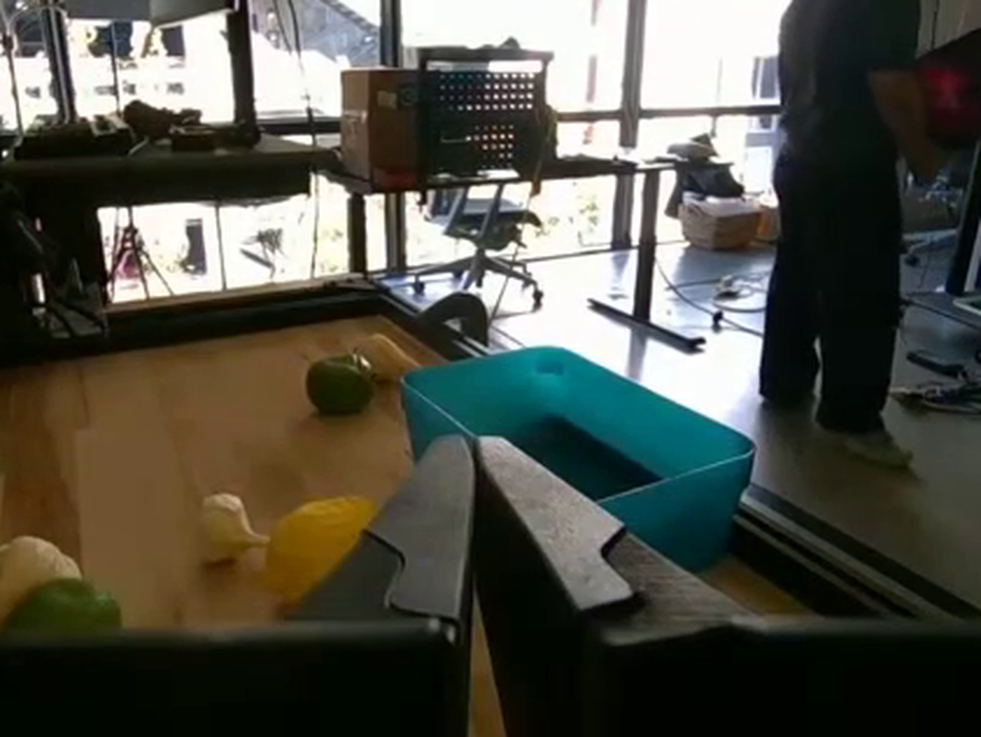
> Turning the photo 90 degrees so its left edge becomes the bottom, would the lemon seen at (315, 535) be below or above the gripper?
Options: above | below
below
> Would swinging the camera right bring the lemon seen at (315, 535) closer to the middle of the image?
Options: no | yes
no
> A crop window starts centred on the image; to bring it closer to the blue bin seen at (683, 451), should it slide left or right?
Options: left | right
right
